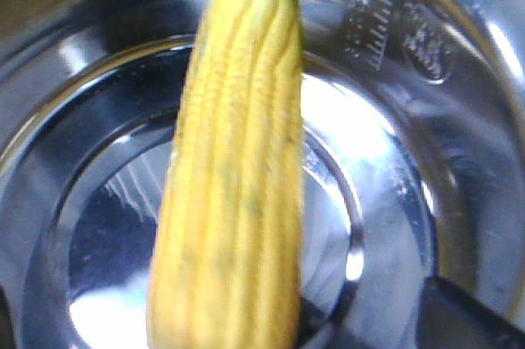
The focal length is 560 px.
how far ahead along the gripper direction is the yellow corn at (224,275)

Around 2.1 cm

